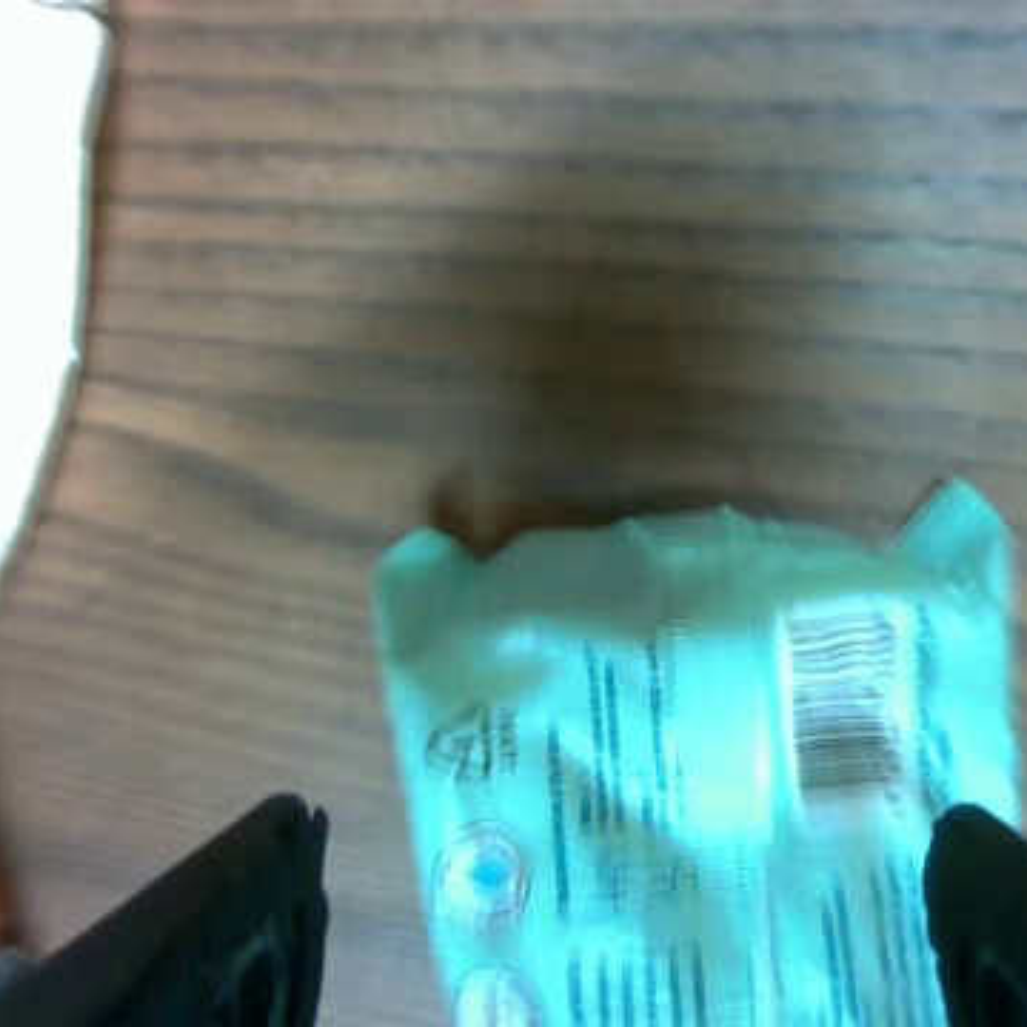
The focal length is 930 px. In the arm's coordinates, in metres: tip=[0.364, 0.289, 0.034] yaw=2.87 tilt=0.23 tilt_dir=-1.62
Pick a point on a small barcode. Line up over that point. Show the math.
Small barcode: at (842, 660)
Spot straight below the gripper: (655, 762)
Offset right in the image ~ 0.023 m
Offset up in the image ~ 0.012 m
Image right, in the arm's axes = (cos(yaw), sin(yaw)) = (cos(2.87), sin(2.87)) = (-0.963, 0.268)
Image up, in the arm's axes = (-sin(yaw), cos(yaw)) = (-0.268, -0.963)
Move = offset right * image right + offset up * image up = 0.023 * (-0.963, 0.268) + 0.012 * (-0.268, -0.963) = (-0.025, -0.005) m
New position = tip + move = (0.364, 0.289) + (-0.025, -0.005) = (0.339, 0.284) m
Length of the move = sqrt((-0.025)**2 + (-0.005)**2) = 0.025 m
Lined up already (within 0.02 m)? 0.025 >= 0.02, so no
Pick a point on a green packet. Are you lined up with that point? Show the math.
Green packet: at (703, 711)
Spot straight below the gripper: (655, 762)
Offset right in the image ~ 0.005 m
Offset up in the image ~ 0.007 m
Image right, in the arm's axes = (cos(yaw), sin(yaw)) = (cos(2.87), sin(2.87)) = (-0.963, 0.268)
Image up, in the arm's axes = (-sin(yaw), cos(yaw)) = (-0.268, -0.963)
Move = offset right * image right + offset up * image up = 0.005 * (-0.963, 0.268) + 0.007 * (-0.268, -0.963) = (-0.007, -0.005) m
New position = tip + move = (0.364, 0.289) + (-0.007, -0.005) = (0.357, 0.284) m
Length of the move = sqrt((-0.007)**2 + (-0.005)**2) = 0.009 m
Lined up (within 0.02 m)? 0.009 < 0.02, so yes
